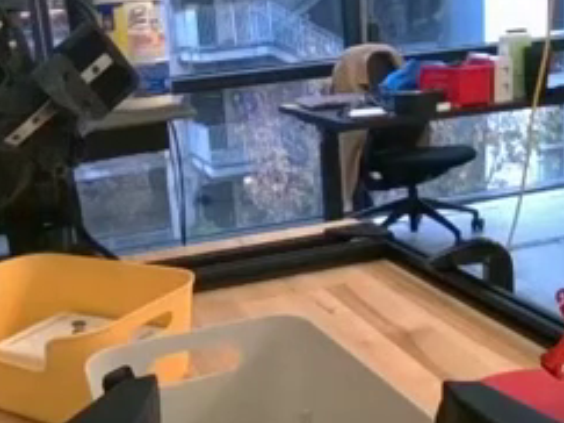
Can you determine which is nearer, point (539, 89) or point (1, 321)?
point (1, 321)

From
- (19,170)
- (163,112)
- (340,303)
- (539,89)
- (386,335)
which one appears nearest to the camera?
(19,170)

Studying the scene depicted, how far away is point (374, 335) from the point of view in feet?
2.080

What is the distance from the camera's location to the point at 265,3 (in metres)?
3.581

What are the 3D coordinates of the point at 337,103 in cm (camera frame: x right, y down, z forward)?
(20.9, -40.8, 294.9)

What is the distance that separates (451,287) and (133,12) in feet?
2.276

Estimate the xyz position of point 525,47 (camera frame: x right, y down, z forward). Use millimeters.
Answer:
(833, -557, 2694)

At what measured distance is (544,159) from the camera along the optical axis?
3.912 metres

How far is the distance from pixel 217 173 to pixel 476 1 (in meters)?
1.522

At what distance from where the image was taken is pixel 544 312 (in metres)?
0.629

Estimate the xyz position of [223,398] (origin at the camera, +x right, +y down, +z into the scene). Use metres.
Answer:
(-0.037, 0.118, 0.468)

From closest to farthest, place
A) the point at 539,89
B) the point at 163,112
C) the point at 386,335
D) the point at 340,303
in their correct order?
1. the point at 386,335
2. the point at 340,303
3. the point at 163,112
4. the point at 539,89

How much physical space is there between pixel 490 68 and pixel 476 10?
1288mm

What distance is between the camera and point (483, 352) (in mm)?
588

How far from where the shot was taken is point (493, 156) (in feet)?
12.611

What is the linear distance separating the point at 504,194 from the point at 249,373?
361.2 cm

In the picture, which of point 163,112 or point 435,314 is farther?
point 163,112

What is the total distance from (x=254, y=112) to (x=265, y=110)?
0.057 m

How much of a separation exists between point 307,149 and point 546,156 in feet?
4.024

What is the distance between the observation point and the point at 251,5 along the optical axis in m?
3.570

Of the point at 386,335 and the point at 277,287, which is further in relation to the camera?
the point at 277,287

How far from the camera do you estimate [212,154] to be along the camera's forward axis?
3.591 m

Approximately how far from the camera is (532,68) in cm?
270.3
